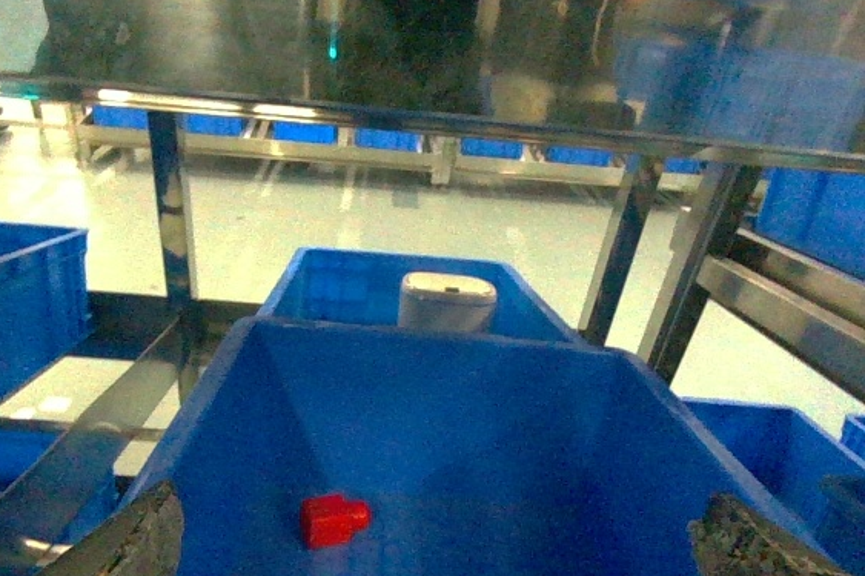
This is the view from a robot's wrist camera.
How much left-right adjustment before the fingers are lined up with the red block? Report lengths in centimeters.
6.0 centimetres to the left

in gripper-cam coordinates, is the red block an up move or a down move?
Down

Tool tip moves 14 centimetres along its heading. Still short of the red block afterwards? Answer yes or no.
Yes

